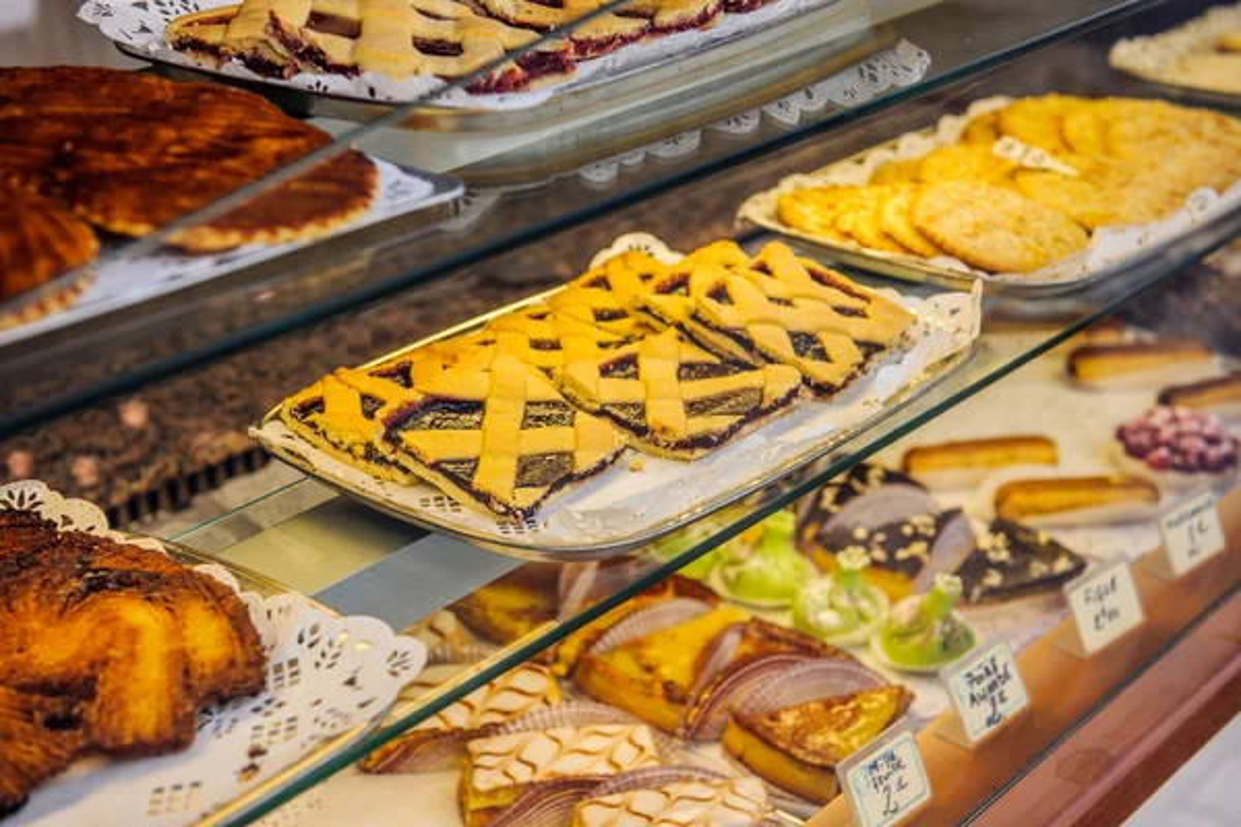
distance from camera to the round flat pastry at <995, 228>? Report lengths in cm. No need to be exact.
around 149 cm

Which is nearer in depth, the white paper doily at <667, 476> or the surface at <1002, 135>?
the white paper doily at <667, 476>

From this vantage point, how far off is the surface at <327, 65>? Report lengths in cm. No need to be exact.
around 104 cm

